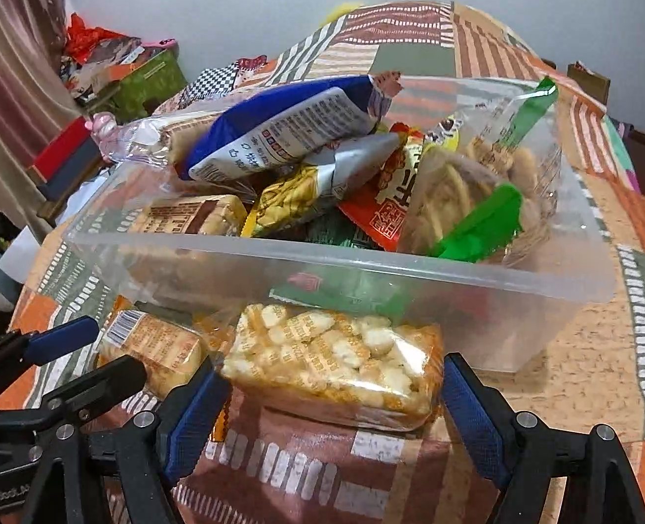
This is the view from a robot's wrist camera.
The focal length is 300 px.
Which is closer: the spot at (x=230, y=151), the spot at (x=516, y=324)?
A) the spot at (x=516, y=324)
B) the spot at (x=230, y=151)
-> A
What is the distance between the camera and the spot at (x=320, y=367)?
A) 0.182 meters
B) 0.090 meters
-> B
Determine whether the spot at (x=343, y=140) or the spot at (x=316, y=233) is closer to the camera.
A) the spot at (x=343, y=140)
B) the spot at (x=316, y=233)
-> A
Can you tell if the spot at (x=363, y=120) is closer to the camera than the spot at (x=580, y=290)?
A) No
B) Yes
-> A
